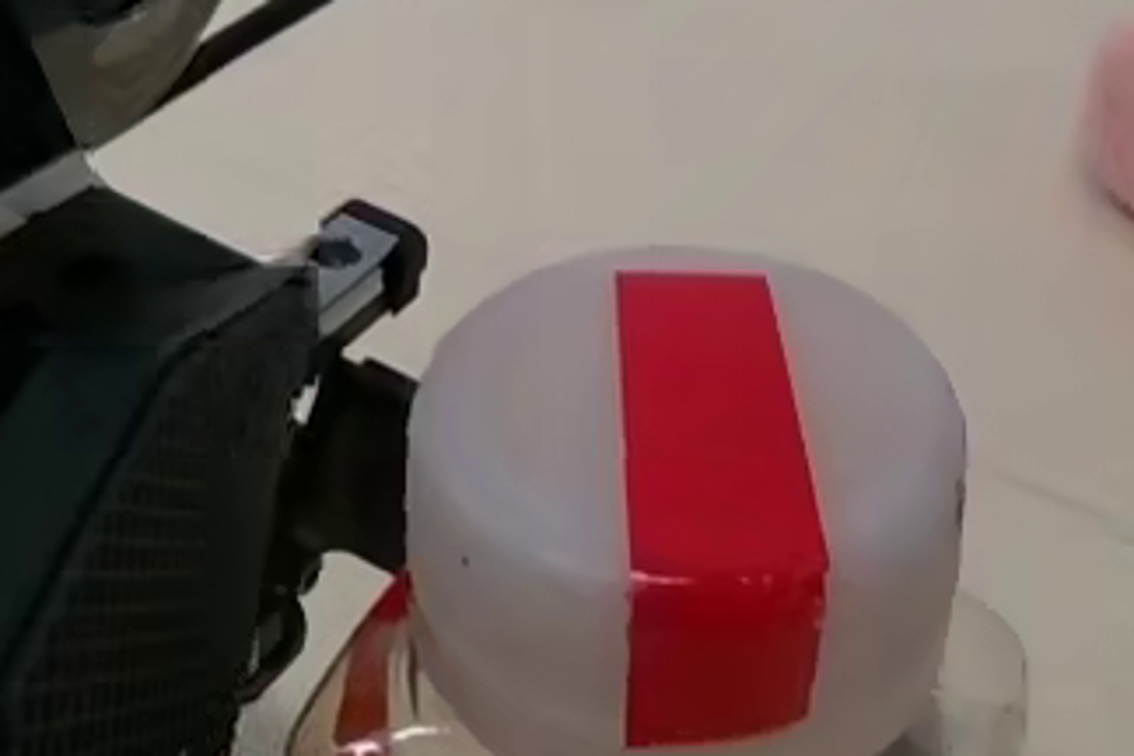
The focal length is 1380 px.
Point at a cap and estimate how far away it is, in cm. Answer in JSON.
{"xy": [684, 530], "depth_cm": 8.7}
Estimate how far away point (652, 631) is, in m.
0.085
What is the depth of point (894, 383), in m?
0.099
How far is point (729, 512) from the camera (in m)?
0.088
